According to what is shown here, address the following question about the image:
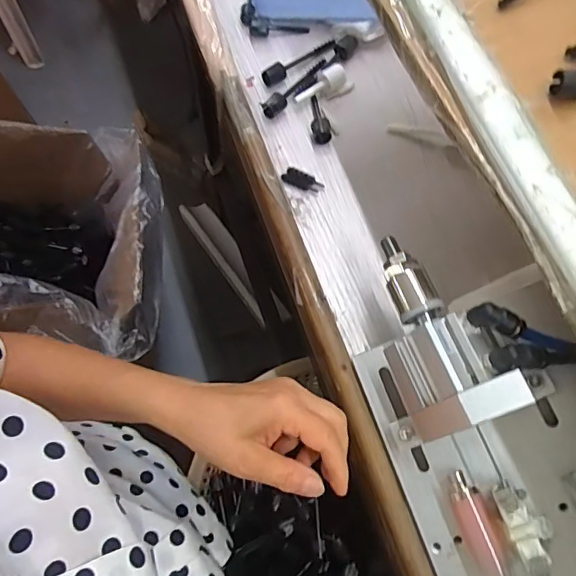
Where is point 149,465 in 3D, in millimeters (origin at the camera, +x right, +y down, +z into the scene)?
(-123, 158, 446)

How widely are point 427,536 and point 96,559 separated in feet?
0.69

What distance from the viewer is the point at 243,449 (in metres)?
0.30

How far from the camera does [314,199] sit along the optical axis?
45.1cm

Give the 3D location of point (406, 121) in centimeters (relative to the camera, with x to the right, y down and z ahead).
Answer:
(11.1, -15.6, 47.1)

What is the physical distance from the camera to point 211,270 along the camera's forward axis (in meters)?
1.20

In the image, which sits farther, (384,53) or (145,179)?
(145,179)

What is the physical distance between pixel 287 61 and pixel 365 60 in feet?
0.26

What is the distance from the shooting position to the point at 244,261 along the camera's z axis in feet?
3.92

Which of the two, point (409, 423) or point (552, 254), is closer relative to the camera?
point (552, 254)

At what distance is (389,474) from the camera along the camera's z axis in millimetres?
356

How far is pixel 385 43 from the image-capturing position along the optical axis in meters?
0.51

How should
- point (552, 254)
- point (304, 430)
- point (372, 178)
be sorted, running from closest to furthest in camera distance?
1. point (552, 254)
2. point (304, 430)
3. point (372, 178)

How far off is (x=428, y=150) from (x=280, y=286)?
2.417 feet

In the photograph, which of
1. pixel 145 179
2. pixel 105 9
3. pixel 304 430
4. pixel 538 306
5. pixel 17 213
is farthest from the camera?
pixel 105 9

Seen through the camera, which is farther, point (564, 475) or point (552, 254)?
point (564, 475)

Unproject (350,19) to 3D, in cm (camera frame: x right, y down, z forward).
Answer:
(6.2, -26.9, 50.1)

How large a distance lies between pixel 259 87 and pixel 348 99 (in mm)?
88

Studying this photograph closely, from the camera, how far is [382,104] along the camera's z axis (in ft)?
1.59

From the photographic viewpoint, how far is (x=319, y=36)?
51.8 centimetres

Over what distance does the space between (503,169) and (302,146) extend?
22.9 centimetres

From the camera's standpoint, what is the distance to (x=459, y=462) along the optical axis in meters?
0.34

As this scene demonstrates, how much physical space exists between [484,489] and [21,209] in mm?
974
